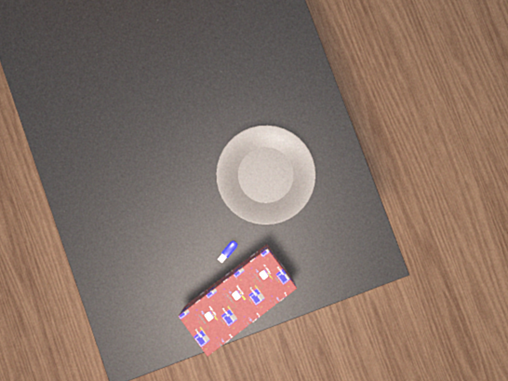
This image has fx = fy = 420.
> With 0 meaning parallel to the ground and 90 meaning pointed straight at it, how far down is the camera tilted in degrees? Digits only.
89
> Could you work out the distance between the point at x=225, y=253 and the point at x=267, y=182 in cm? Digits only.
17.6
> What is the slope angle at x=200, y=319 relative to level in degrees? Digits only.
0
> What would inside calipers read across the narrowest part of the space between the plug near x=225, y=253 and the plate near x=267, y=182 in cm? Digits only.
5.2
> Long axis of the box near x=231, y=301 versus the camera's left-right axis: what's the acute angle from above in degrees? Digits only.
37
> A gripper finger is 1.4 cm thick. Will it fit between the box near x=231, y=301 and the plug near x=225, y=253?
Yes
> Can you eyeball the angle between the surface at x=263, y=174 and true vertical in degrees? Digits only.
90
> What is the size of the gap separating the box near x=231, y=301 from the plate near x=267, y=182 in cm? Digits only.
4.3
